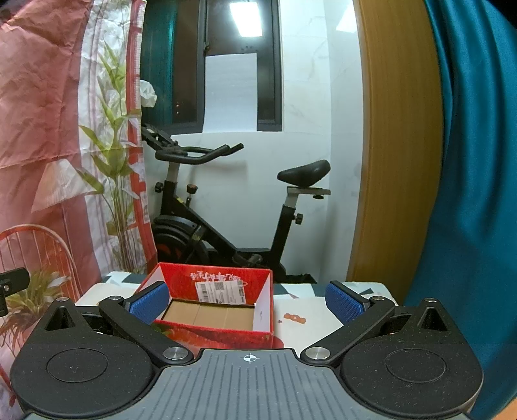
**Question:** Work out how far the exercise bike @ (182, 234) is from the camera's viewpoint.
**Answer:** 45 in.

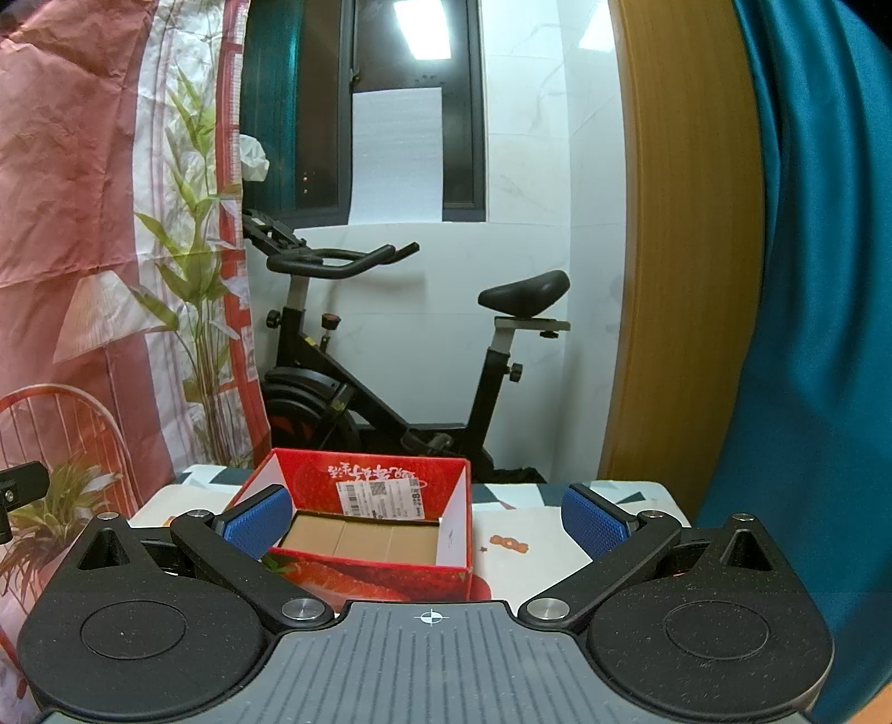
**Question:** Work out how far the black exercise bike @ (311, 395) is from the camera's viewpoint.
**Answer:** 45 in.

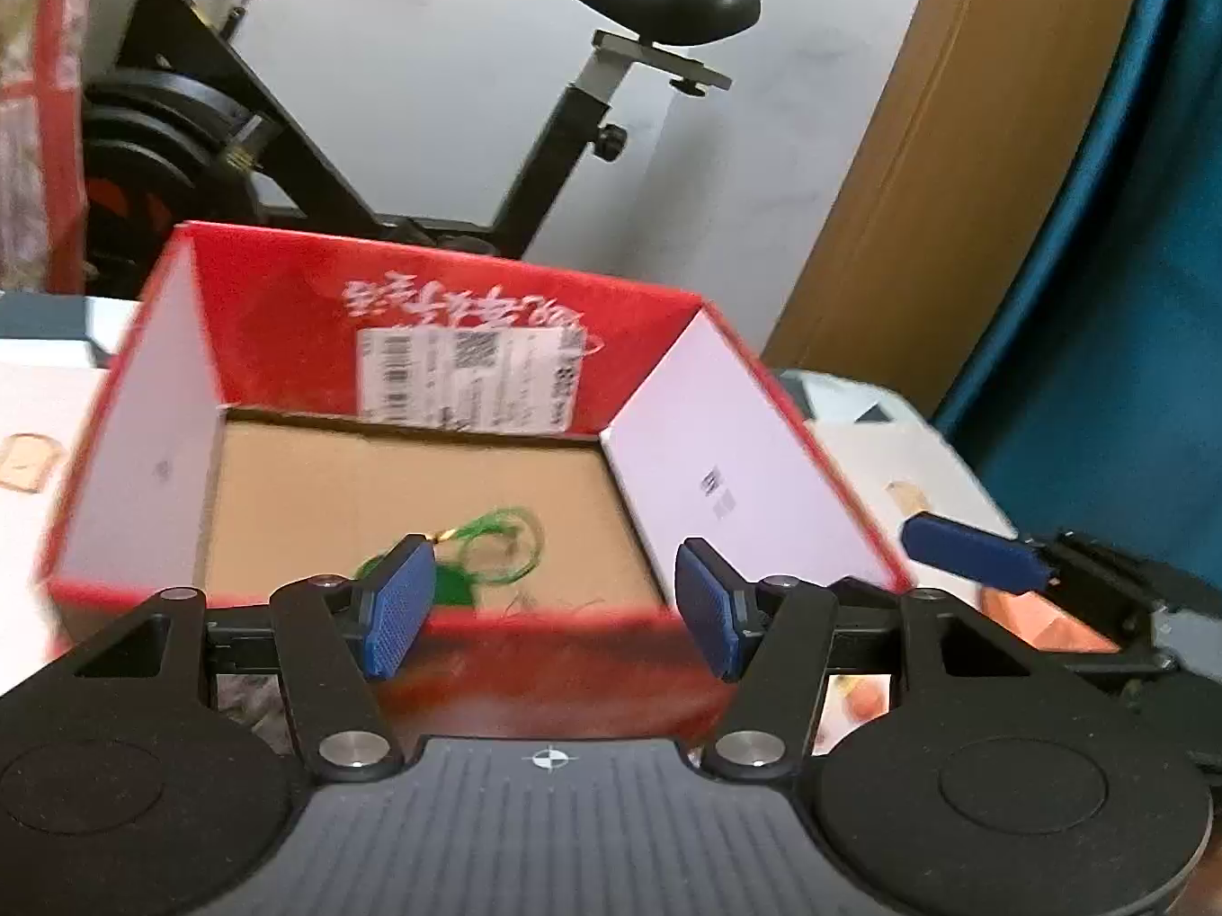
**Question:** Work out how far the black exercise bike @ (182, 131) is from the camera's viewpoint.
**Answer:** 28 in.

